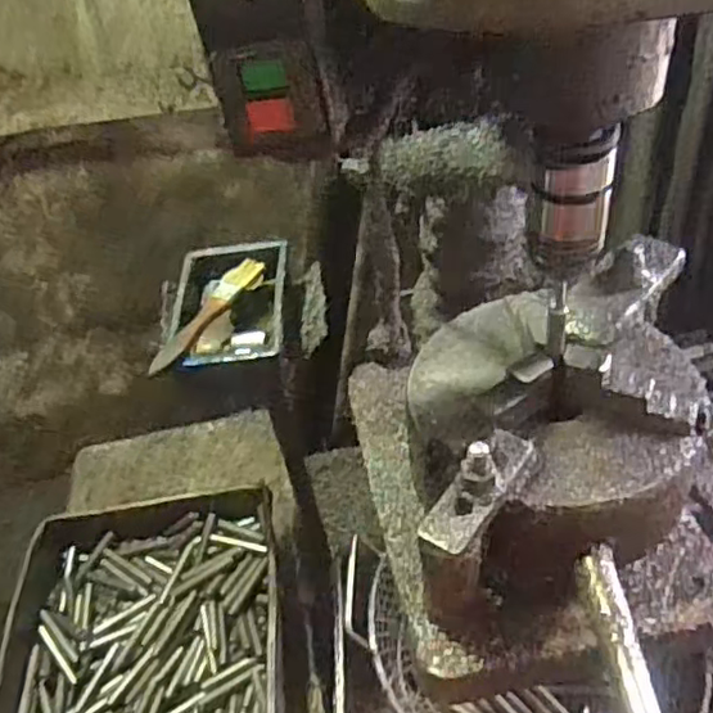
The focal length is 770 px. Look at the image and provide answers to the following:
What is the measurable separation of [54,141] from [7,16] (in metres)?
0.225

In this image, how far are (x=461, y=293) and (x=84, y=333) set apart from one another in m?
1.125

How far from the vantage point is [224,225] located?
1443mm

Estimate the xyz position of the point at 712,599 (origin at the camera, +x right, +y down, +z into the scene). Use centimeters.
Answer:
(22.3, 15.2, 49.1)

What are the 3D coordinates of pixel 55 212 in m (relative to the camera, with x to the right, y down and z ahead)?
(-0.552, -0.264, 1.408)

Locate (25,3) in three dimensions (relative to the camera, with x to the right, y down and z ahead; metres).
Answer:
(-0.482, -0.514, 1.106)

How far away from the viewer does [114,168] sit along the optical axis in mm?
1352

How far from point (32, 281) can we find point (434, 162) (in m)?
1.160

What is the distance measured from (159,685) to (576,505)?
1.883 feet

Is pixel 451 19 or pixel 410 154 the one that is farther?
pixel 410 154

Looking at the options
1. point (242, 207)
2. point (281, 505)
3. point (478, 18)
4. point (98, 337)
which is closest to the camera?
point (478, 18)

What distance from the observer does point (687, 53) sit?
124.3 cm

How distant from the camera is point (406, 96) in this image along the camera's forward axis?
0.574 metres

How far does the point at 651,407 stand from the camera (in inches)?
19.46

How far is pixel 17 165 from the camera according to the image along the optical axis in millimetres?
1313

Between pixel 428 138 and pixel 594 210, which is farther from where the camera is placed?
pixel 428 138

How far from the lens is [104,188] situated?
4.561ft

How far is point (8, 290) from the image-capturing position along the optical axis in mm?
1493

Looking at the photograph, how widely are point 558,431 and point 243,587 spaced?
19.38 inches

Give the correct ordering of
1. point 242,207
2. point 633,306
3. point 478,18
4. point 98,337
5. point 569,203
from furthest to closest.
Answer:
point 98,337 > point 242,207 > point 633,306 > point 569,203 > point 478,18

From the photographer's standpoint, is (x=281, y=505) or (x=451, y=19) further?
(x=281, y=505)

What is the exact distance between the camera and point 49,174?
4.412 ft

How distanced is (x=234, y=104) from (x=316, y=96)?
0.042 m
